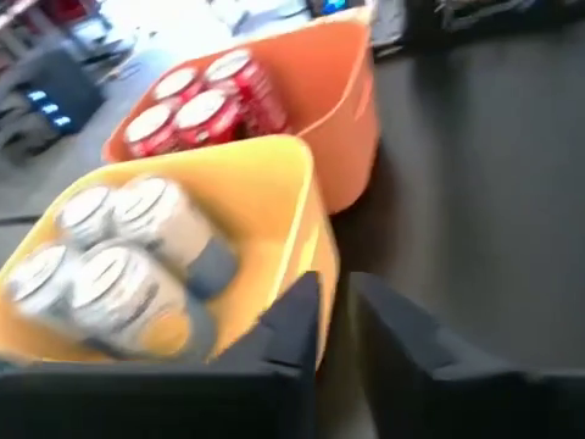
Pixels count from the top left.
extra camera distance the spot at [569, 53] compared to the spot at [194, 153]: 7.8 centimeters.
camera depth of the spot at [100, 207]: 35.1 centimeters.
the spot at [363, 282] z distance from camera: 9.7 centimeters.
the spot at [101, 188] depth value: 36.8 centimeters.
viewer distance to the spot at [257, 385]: 3.5 centimeters.
